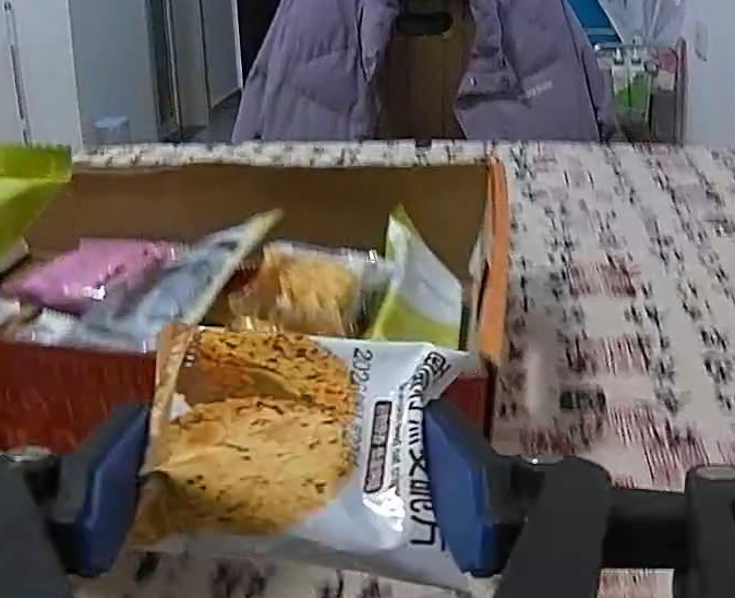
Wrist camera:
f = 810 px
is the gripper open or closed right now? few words closed on a packet
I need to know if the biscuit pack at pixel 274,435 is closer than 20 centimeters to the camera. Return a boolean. True
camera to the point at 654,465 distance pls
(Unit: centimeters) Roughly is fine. 30 centimeters.
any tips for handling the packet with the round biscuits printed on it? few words grip lightly, don't crush the contents
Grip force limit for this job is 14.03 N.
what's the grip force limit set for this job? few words 14.03 N
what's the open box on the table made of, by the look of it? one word cardboard
